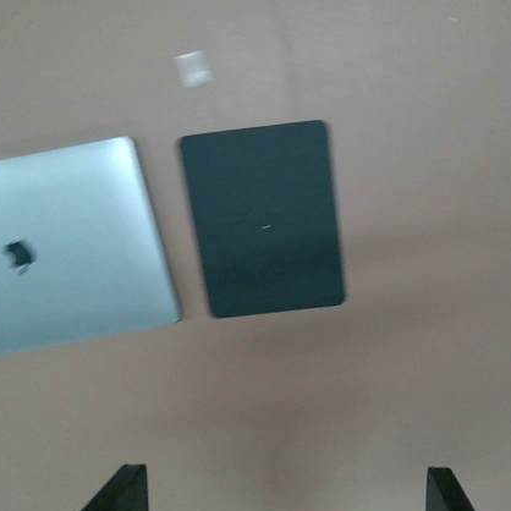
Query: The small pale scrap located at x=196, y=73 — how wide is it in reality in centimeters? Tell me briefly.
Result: 3.0 centimetres, roughly.
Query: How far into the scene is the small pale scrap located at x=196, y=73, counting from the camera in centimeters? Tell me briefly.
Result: Looks like 48.1 centimetres.
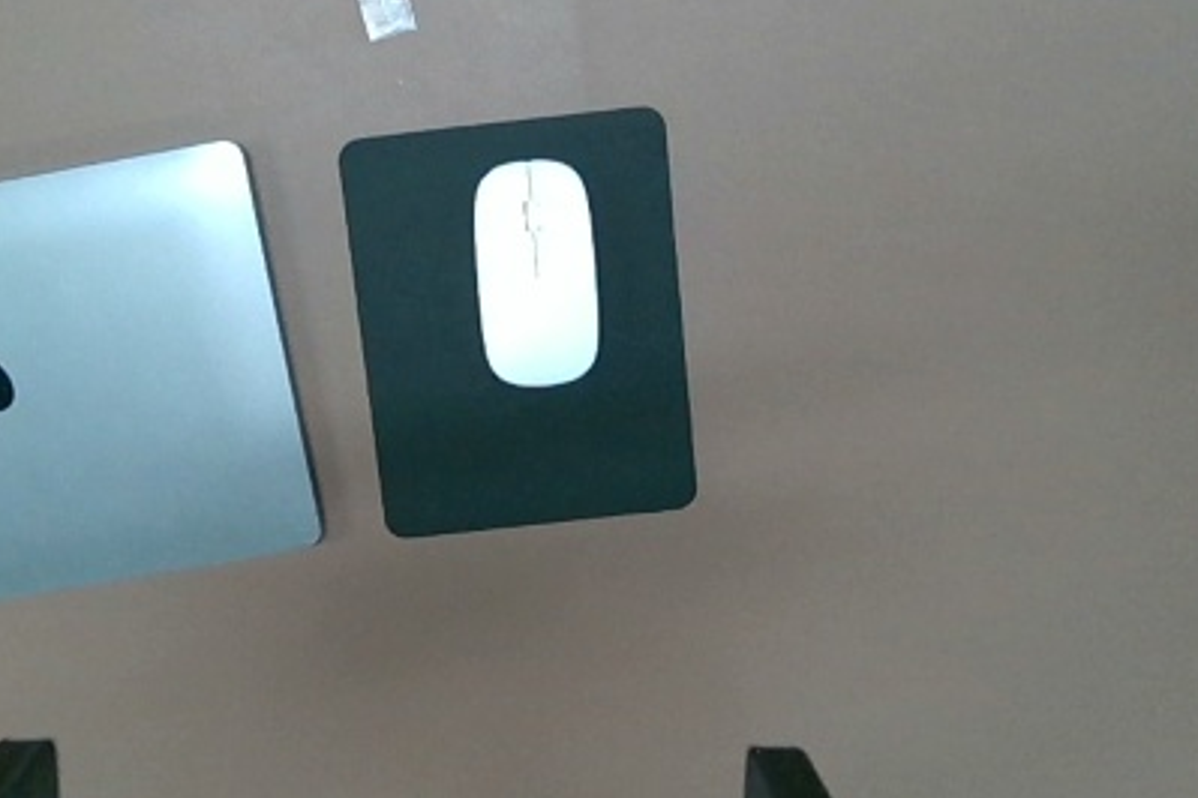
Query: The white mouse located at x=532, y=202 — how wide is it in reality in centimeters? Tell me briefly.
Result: 5.7 centimetres, roughly.
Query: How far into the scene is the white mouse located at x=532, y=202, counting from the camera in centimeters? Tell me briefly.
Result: Looks like 58.2 centimetres.
